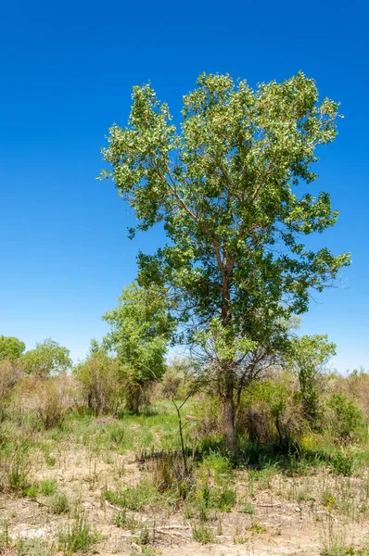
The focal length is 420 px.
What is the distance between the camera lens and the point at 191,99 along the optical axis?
40.8 ft

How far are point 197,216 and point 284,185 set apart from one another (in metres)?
2.59

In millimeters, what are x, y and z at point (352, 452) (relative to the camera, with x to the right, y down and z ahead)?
(4732, 4915, 11844)

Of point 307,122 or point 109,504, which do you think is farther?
point 307,122

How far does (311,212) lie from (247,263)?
229 centimetres

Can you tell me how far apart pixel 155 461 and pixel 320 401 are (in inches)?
334

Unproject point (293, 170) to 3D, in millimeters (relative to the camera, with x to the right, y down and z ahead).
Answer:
(3207, -3180, 12398)

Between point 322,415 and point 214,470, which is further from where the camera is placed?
point 322,415

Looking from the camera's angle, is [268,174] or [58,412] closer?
[268,174]

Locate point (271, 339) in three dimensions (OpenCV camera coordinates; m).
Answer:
(2.54, 1.81, 12.34)

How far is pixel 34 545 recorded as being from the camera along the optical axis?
6.24m

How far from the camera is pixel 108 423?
18.2 meters

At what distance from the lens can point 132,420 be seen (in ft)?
68.0

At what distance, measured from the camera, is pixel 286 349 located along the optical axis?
12.3 m

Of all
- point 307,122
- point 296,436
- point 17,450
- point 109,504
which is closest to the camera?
point 109,504

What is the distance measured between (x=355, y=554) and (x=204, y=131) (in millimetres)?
9845

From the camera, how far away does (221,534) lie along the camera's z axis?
7195 millimetres

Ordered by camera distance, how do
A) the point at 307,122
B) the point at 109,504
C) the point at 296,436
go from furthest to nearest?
the point at 296,436 → the point at 307,122 → the point at 109,504

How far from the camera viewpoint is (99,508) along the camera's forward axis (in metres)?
8.33

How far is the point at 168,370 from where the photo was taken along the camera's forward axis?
2836 centimetres

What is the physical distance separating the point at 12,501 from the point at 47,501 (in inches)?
29.2

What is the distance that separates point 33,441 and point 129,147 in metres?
9.56

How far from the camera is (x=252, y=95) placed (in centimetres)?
1162
